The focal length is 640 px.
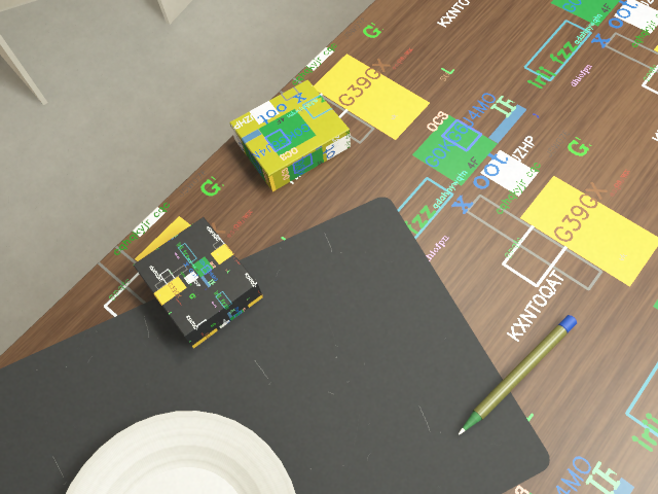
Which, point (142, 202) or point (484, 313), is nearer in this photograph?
point (484, 313)

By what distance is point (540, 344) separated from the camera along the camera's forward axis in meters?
0.50

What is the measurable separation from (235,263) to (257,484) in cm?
16.8

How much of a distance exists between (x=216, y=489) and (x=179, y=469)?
0.03 meters

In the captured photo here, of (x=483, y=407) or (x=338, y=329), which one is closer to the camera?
(x=483, y=407)

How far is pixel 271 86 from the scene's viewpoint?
178.6cm

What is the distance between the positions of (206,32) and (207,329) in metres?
1.57

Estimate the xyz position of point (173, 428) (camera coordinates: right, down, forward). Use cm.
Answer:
(-11.6, 13.5, 47.7)

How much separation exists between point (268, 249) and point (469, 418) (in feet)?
0.71

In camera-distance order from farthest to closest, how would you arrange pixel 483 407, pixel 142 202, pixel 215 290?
pixel 142 202 > pixel 215 290 > pixel 483 407

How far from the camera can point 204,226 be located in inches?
21.04

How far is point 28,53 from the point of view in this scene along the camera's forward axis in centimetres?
189.9

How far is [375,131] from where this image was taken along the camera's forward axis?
60.7cm

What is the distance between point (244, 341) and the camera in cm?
52.0

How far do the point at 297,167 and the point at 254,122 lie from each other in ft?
0.19

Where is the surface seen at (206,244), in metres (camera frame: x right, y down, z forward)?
(-0.101, -0.002, 0.527)

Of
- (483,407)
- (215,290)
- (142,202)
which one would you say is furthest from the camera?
(142,202)

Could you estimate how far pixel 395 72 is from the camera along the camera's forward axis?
2.089 ft

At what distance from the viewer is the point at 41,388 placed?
51.3cm

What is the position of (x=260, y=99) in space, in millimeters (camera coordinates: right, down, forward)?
(-188, -406, 1769)

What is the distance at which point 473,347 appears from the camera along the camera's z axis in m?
0.51

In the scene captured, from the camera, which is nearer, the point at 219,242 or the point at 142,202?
the point at 219,242

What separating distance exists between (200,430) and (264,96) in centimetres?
141.2
